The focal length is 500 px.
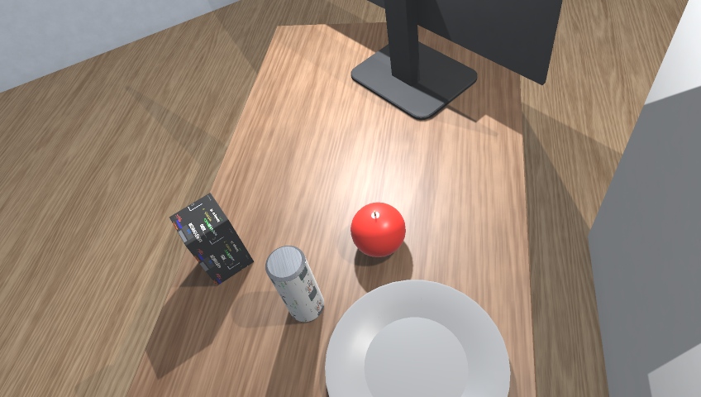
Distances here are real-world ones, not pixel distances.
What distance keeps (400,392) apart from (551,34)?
1.715ft

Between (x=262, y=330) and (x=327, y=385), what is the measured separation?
13.8 centimetres

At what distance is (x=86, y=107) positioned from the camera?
2.554m

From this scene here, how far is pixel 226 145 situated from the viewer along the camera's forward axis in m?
2.232

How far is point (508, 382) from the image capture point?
61.4 centimetres

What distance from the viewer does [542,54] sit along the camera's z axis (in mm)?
714

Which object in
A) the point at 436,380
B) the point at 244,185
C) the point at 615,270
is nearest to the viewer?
the point at 436,380

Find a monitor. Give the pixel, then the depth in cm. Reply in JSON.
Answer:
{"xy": [468, 26], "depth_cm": 79.4}

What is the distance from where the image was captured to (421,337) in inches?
26.76

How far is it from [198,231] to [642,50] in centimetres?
224.0

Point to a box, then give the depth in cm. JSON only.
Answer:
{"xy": [212, 239], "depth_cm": 70.9}

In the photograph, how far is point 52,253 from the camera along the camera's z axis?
2005 mm

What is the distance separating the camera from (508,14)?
28.22 inches

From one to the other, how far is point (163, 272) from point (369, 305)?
54.31 inches

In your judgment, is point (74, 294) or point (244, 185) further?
point (74, 294)

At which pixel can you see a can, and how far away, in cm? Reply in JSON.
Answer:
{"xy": [295, 283], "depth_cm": 62.9}

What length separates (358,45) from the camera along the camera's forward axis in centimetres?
109.9

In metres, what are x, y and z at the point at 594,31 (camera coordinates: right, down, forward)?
(1.146, -0.785, 2.324)

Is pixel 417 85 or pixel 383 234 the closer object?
pixel 383 234

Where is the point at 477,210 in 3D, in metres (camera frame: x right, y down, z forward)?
(0.203, 0.019, 0.794)
